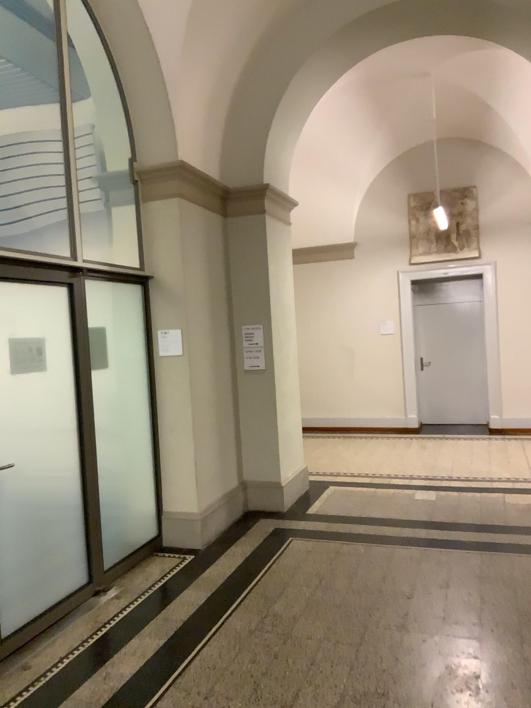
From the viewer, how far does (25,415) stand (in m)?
3.43

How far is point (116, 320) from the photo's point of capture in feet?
14.2

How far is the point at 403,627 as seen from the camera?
10.6 feet

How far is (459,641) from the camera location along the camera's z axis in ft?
10.1

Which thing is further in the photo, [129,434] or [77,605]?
[129,434]

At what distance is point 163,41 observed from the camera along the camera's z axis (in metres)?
4.37

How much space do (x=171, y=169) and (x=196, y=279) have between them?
897 mm

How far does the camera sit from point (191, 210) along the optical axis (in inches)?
191

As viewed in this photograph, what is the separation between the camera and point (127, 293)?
449 centimetres

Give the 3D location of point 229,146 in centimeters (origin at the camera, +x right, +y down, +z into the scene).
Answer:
(-29, -166, 491)

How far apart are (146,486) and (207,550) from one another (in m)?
0.69

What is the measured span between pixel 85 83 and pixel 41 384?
251 cm

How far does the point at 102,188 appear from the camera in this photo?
484cm

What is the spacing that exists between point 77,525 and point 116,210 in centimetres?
247

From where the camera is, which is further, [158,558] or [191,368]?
[191,368]

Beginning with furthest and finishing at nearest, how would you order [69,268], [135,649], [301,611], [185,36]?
[185,36], [69,268], [301,611], [135,649]

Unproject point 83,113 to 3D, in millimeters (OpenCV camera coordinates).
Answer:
(-1449, -1860, 4719)

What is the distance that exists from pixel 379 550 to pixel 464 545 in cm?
64

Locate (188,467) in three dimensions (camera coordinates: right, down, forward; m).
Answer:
(-0.60, 0.96, 4.66)

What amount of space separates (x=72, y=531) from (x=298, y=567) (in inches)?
61.1

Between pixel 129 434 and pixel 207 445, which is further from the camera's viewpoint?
pixel 207 445

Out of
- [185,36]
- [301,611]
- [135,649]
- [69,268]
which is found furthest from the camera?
[185,36]

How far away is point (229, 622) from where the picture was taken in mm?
3408
